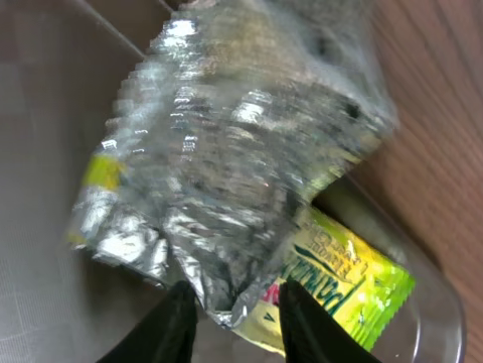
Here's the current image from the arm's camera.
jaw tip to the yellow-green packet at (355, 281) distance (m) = 0.05
